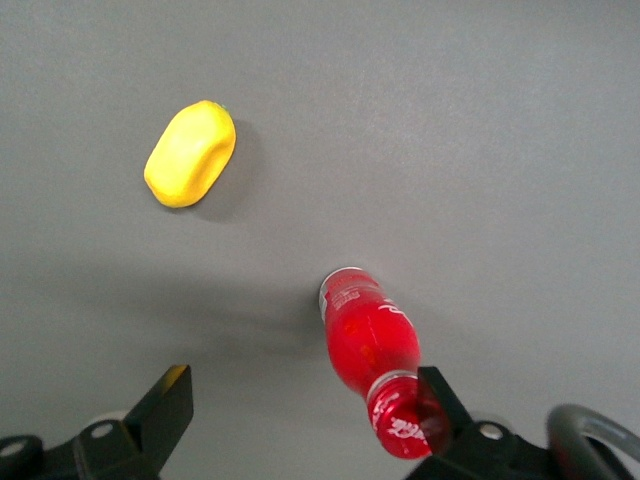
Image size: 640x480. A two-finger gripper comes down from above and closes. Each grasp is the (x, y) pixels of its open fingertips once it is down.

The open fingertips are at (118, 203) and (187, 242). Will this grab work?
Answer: No

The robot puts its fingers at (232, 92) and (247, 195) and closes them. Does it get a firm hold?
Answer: No

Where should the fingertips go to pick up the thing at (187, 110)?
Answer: [[161, 132], [228, 177]]

